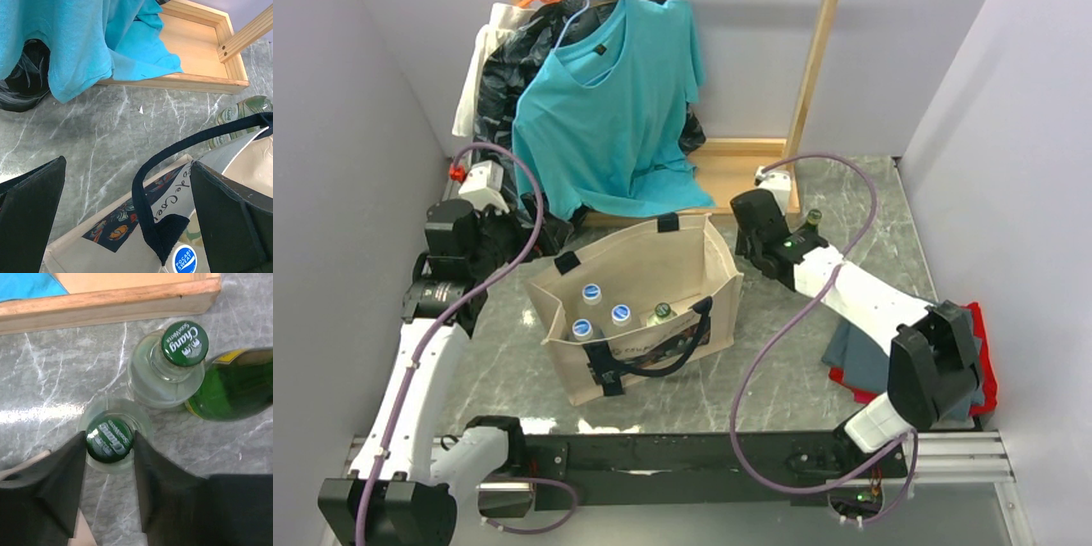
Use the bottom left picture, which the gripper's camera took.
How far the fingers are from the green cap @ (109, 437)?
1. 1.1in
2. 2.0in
1
